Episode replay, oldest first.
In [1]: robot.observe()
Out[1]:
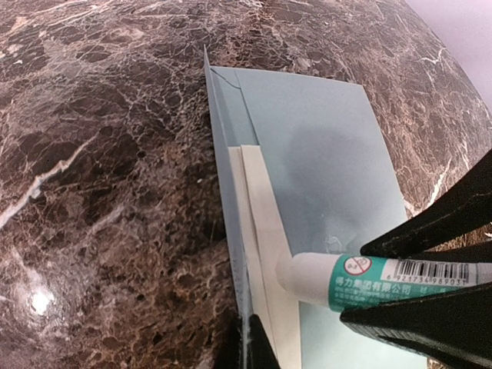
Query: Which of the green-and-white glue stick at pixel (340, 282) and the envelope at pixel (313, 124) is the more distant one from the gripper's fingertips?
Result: envelope
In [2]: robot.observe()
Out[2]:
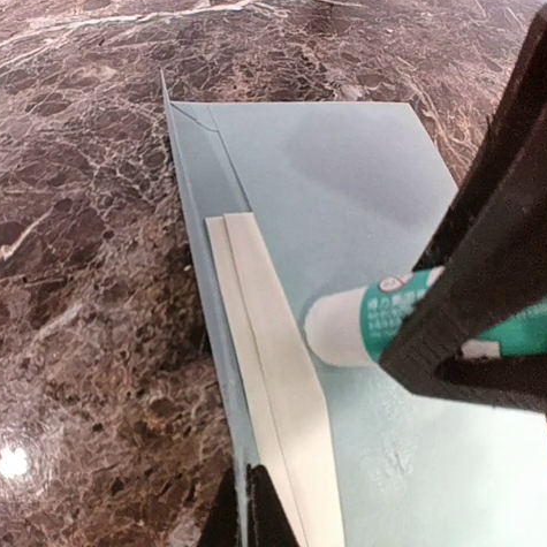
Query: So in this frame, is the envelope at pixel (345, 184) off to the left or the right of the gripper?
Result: right
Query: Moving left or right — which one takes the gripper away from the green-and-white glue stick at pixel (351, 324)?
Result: left
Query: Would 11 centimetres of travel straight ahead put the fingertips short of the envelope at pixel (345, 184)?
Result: no
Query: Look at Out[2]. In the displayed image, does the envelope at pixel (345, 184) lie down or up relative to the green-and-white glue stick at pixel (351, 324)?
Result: up
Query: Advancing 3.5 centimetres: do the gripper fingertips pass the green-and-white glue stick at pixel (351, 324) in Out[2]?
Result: yes
